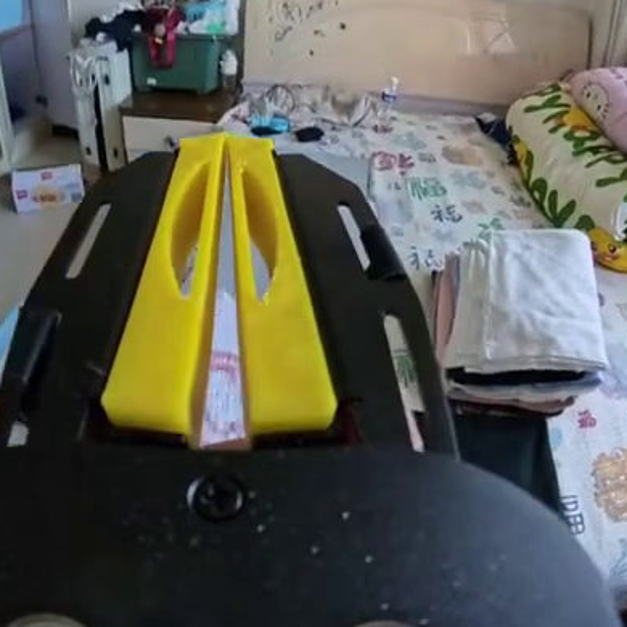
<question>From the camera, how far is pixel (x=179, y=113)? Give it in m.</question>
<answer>Approximately 3.092 m</answer>
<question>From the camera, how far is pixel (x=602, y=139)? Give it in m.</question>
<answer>Approximately 2.235 m</answer>
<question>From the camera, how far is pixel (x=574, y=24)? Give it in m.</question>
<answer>Approximately 3.105 m</answer>
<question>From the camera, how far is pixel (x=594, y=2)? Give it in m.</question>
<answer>Approximately 2.994 m</answer>
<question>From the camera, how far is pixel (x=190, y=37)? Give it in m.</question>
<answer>Approximately 2.950 m</answer>
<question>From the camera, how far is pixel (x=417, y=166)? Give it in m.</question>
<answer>Approximately 2.719 m</answer>
